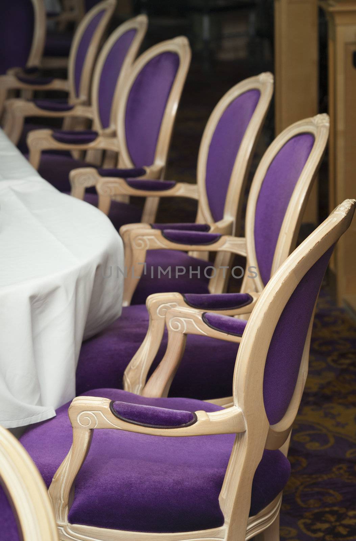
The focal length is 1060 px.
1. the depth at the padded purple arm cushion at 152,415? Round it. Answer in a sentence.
The depth is 2.1 m.
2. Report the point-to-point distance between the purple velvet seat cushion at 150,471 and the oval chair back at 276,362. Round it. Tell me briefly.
~0.3 m
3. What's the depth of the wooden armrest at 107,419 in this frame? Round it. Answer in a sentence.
I'd say 2.1 m.
